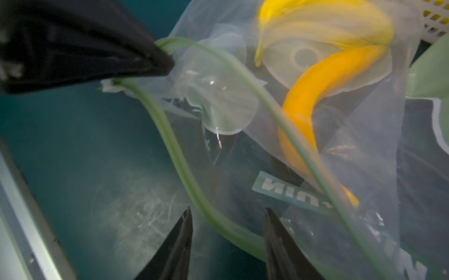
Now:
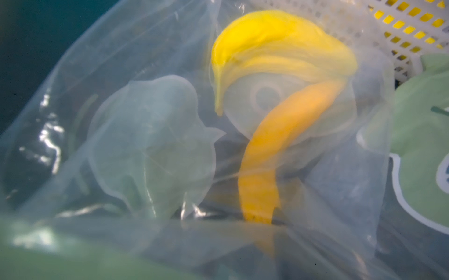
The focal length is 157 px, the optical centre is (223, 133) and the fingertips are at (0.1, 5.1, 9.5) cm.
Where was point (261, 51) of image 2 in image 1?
[302, 15]
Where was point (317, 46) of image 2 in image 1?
[355, 10]
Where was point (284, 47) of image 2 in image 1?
[323, 11]
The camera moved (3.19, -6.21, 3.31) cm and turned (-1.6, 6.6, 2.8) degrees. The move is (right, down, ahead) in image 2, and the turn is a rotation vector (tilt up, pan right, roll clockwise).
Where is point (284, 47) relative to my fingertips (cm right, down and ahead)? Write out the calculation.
Same point in image 1: (323, 11)
Lens distortion: small, but non-square pixels can throw off triangulation
Depth ≈ 16.9 cm
Right of the camera ≈ 6.5 cm
Down from the camera ≈ -8.7 cm
Offset = (right, down, depth) - fingertips = (6.5, -8.7, 16.9) - (0.1, 5.1, 9.5) = (6.4, -13.8, 7.4) cm
Would the fingertips close on that exact spot? no
